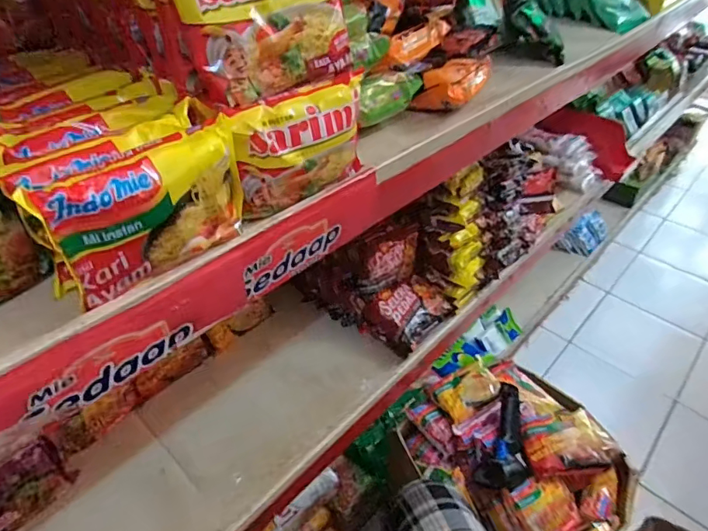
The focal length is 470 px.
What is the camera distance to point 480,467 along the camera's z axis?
0.765 metres

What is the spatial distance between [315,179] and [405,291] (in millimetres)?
458

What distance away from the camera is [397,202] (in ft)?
1.634

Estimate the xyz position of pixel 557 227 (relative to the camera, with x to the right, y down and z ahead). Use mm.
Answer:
(483, -91, 1112)

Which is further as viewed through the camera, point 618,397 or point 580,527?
point 618,397

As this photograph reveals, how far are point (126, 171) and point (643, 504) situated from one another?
134.3cm

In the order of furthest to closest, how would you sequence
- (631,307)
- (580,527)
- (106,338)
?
1. (631,307)
2. (580,527)
3. (106,338)

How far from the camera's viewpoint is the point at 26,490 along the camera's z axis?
578 millimetres

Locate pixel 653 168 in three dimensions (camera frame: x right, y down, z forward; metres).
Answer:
(1.249, -0.407, 1.957)

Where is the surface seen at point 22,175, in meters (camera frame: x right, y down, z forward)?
(-0.196, -0.053, 0.277)

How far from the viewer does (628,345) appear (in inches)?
56.56

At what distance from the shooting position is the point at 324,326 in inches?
34.03

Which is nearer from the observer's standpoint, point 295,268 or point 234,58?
point 234,58

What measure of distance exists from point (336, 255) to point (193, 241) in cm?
48.4

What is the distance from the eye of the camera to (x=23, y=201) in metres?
0.243

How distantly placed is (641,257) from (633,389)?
631mm

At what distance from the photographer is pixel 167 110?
337mm

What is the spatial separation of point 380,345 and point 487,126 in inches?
15.90

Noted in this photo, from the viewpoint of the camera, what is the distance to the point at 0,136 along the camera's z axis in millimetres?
298

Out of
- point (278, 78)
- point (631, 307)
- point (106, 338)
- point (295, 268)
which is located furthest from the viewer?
point (631, 307)

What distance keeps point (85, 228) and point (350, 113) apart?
0.715ft

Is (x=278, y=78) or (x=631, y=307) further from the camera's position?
(x=631, y=307)

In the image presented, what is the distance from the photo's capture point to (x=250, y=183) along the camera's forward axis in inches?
14.20
